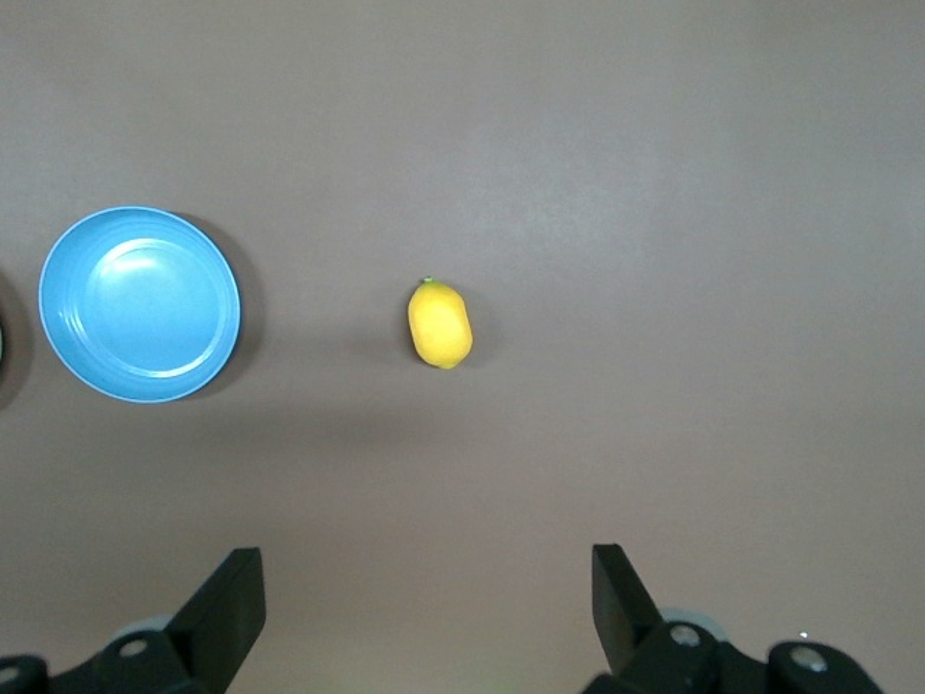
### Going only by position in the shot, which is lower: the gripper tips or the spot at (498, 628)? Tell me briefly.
In the shot, the spot at (498, 628) appears lower than the gripper tips.

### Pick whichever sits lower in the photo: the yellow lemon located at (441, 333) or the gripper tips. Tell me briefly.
In the photo, the gripper tips appear lower than the yellow lemon located at (441, 333).

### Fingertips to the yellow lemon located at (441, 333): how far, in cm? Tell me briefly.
Straight-line range from the fingertips to the yellow lemon located at (441, 333): 38.6 cm.

